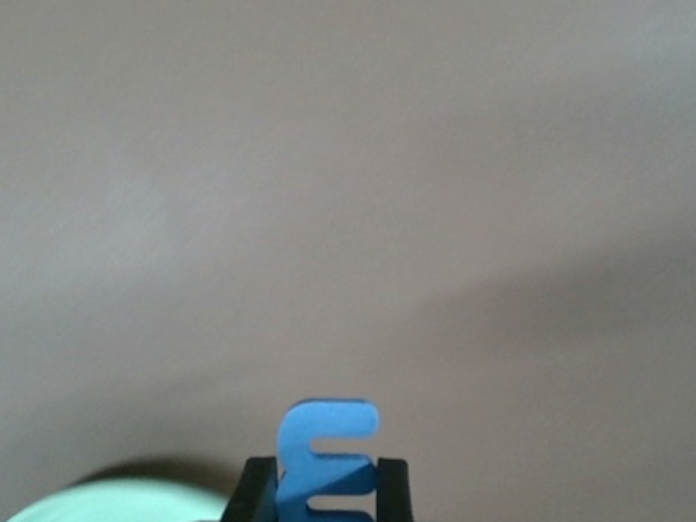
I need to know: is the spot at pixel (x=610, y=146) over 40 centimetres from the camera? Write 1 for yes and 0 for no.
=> 0
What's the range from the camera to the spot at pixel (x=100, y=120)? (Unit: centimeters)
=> About 30.1 centimetres
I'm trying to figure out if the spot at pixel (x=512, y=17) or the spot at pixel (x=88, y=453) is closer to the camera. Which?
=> The spot at pixel (x=512, y=17)
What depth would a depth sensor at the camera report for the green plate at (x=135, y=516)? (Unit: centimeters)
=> About 31.7 centimetres
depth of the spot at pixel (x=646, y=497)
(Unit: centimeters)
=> About 29.8 centimetres
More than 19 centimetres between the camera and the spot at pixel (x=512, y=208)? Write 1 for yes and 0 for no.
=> 1
